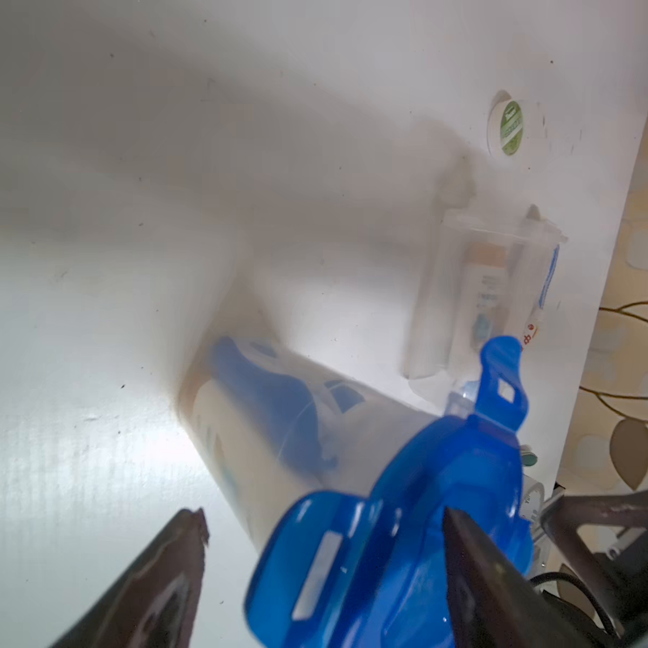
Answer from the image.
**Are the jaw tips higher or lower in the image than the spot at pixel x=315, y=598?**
higher

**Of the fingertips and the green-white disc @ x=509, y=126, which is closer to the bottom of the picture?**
the fingertips

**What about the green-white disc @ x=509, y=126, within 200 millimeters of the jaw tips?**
no

